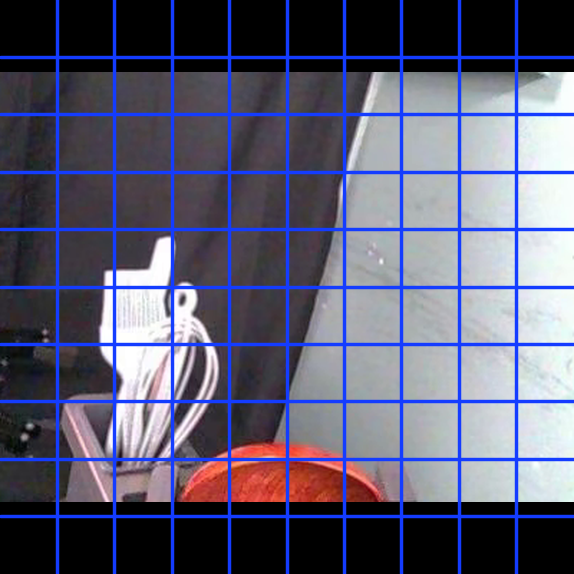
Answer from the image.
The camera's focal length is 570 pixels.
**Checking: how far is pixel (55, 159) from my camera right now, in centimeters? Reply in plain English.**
In this image, the depth of pixel (55, 159) is roughly 77.9 centimeters.

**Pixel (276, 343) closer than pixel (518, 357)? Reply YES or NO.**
NO

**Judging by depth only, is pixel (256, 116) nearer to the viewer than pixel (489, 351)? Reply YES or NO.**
NO

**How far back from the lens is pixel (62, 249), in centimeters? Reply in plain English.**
Relative to the camera, pixel (62, 249) sits at a depth of 83.8 centimeters.

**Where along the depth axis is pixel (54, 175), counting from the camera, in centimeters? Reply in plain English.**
The depth of pixel (54, 175) is 78.7 centimeters.

